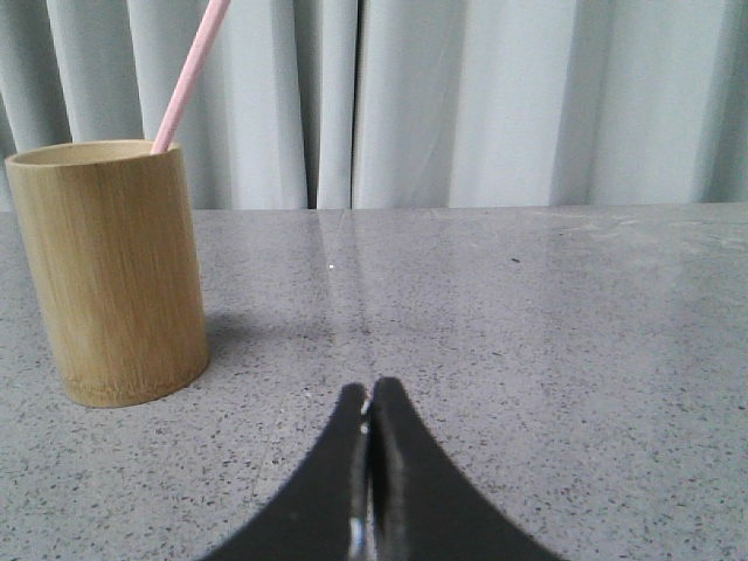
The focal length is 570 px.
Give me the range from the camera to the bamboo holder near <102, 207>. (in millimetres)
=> 268 millimeters
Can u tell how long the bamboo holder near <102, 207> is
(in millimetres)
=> 148 millimeters
